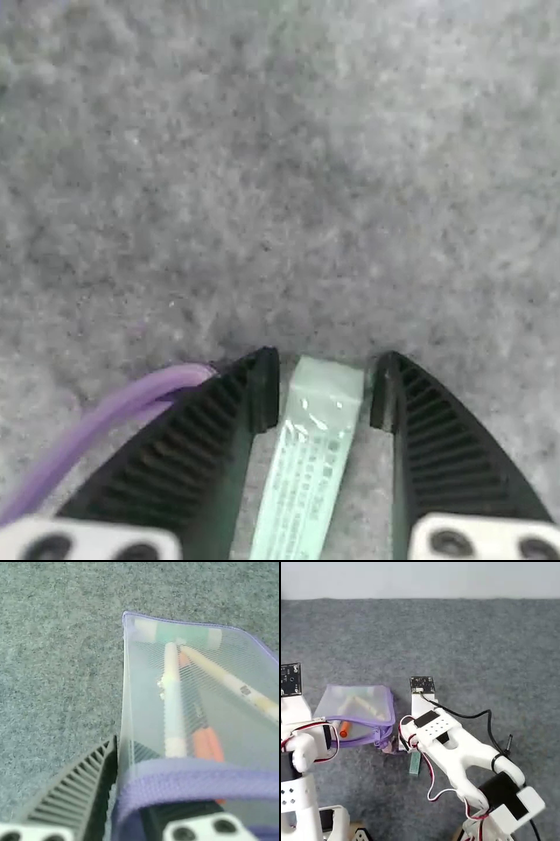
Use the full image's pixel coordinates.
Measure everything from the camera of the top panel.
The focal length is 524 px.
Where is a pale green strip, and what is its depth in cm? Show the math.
Position in the image: (316, 439)
Endpoints: (273, 456), (344, 473)
Apparent span = sqrt((344 - 273)^2 + (473 - 456)^2) = 73 px
Actual span: about 1.6 cm
Distance from the camera = focal length * actual span / apparent span = 524 * 1.6 / 73 = 11.5 cm
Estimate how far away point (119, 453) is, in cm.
9.0
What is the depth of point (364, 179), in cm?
11.0
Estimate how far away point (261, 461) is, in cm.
12.9
